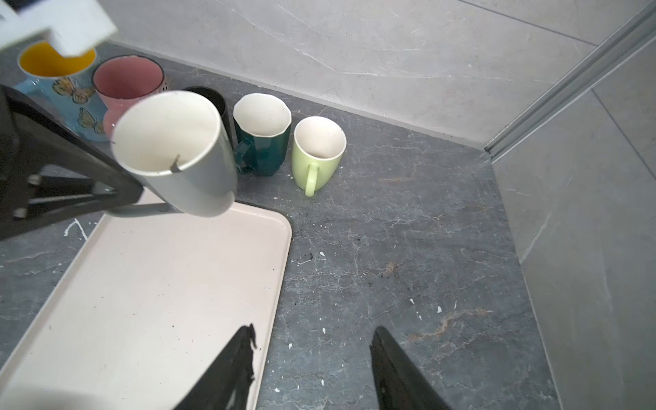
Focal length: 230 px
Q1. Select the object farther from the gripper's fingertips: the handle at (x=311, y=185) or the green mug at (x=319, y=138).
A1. the green mug

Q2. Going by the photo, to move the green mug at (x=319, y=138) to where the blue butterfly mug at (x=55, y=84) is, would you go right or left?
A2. left

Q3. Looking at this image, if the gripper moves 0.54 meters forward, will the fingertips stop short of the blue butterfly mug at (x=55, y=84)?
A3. no

